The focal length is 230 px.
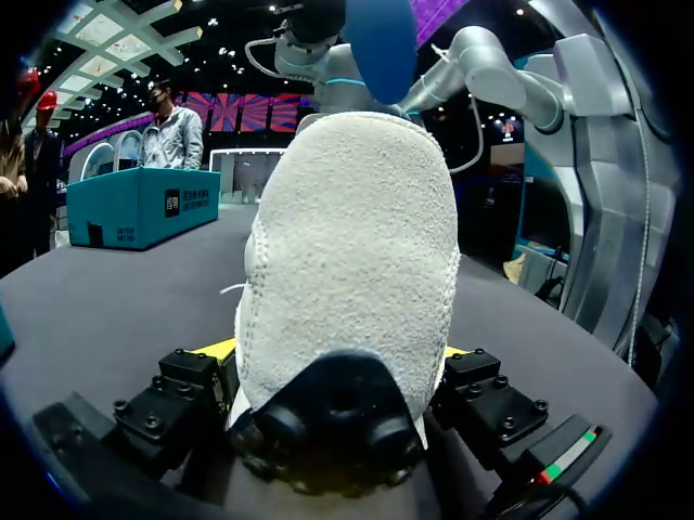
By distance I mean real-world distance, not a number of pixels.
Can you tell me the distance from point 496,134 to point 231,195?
243.04 inches

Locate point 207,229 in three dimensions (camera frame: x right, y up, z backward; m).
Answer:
(-0.313, 0.072, -0.480)

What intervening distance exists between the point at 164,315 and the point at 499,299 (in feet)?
1.22

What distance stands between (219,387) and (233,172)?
6070 mm

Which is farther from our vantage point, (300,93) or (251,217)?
(300,93)

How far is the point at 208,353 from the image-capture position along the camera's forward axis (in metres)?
0.08

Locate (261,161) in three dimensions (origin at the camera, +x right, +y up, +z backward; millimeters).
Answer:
(-1951, 2460, -5199)

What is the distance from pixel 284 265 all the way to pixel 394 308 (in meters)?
0.03

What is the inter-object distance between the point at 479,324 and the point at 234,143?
6020 mm

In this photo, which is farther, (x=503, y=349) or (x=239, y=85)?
(x=239, y=85)

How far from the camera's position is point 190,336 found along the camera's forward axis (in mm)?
136

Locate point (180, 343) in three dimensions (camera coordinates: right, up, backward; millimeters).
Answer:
(-112, -60, -125)

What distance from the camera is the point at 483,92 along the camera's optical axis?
0.31 metres

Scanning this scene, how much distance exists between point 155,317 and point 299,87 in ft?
21.24

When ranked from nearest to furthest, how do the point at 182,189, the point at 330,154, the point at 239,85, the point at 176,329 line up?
the point at 330,154
the point at 176,329
the point at 182,189
the point at 239,85

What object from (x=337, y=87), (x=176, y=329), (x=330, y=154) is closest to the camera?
(x=330, y=154)

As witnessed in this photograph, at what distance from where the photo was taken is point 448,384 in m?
0.07

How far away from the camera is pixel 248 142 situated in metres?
4.82

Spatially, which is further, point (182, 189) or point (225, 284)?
point (182, 189)

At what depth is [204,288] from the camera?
20.9 cm

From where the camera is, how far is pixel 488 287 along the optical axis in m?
0.28

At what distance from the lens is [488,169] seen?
355.2 centimetres

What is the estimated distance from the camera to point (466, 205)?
427.3 centimetres
